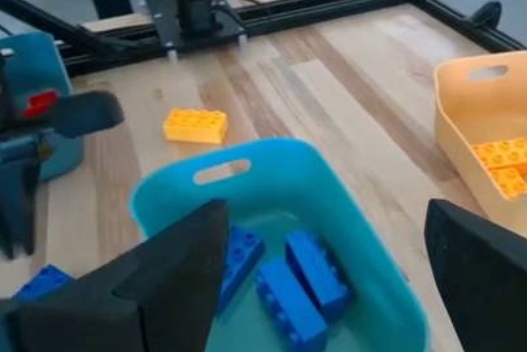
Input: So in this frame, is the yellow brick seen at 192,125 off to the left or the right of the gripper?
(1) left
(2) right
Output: (1)
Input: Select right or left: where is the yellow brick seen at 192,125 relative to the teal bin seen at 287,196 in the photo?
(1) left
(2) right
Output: (1)
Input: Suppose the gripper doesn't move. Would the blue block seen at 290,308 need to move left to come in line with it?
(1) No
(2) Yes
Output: (1)
